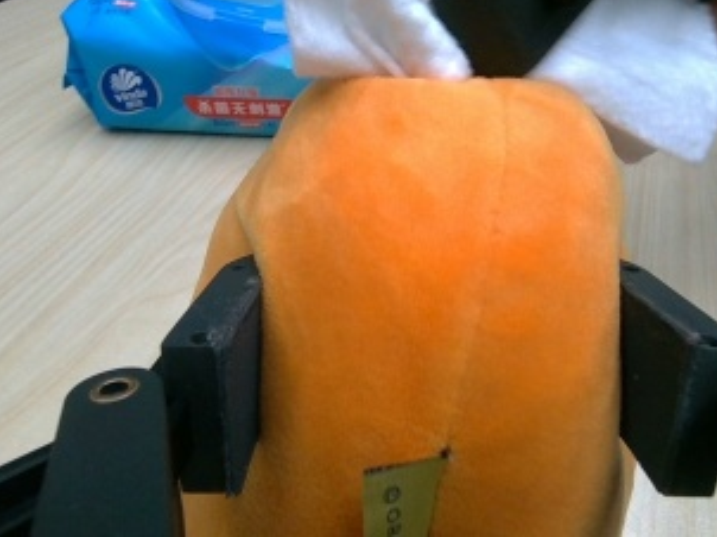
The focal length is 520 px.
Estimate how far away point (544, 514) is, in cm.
7.3
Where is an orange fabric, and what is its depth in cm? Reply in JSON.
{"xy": [421, 212], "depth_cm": 7.3}
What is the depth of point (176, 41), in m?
0.270
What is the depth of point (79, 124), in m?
0.319
